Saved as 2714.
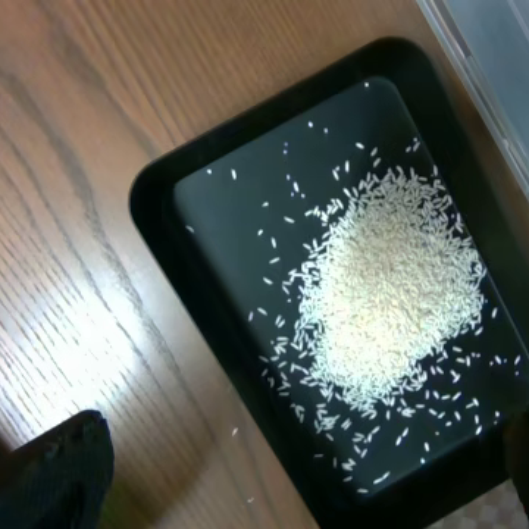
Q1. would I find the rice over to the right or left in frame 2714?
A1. right

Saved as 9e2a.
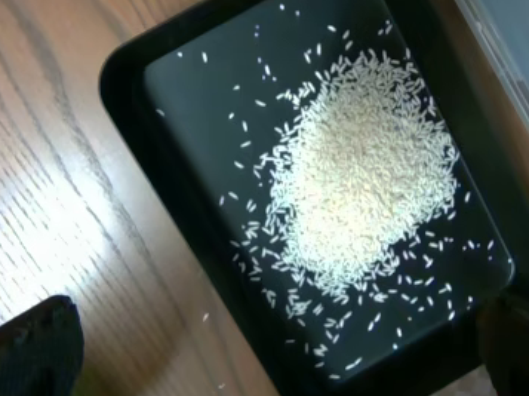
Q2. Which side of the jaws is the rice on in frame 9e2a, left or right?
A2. right

